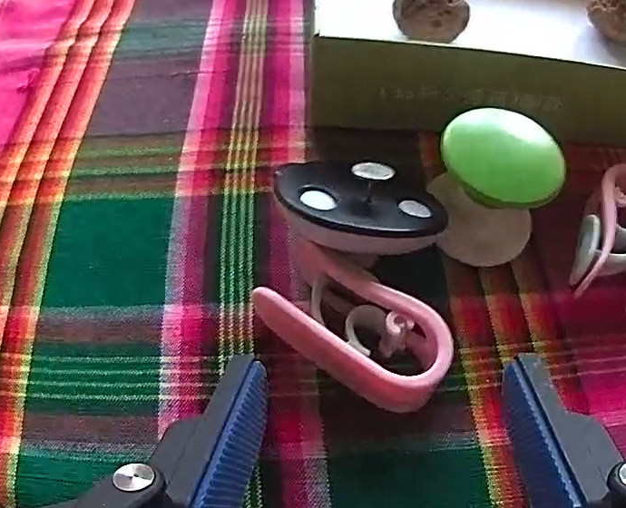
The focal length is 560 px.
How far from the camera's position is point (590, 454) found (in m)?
0.078

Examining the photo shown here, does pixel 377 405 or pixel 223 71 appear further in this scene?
pixel 223 71

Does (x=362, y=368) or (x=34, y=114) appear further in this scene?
(x=34, y=114)

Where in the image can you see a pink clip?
(375, 335)

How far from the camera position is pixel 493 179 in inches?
5.12

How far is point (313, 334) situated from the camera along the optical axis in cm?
12.2

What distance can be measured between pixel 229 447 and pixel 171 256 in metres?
0.072

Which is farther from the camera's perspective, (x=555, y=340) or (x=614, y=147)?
(x=614, y=147)

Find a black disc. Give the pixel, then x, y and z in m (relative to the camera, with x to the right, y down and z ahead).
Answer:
(357, 199), at (0.011, -0.014, 0.140)

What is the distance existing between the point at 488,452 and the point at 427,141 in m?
0.100

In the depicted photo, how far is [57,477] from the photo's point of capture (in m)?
0.117

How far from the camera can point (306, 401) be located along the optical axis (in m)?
0.131

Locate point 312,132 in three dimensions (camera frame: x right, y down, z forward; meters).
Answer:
(0.000, -0.039, 0.177)

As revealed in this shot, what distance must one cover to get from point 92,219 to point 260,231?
5.1 cm

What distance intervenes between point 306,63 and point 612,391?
0.493 feet

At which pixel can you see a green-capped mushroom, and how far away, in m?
[502, 158], 0.133 m

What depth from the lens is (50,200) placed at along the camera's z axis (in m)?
0.161

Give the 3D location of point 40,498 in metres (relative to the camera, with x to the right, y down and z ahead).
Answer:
(-0.067, 0.058, 0.114)

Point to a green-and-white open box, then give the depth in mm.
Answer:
[565, 81], 154 mm

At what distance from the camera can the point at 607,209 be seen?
0.142 meters

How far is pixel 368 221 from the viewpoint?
13.1cm
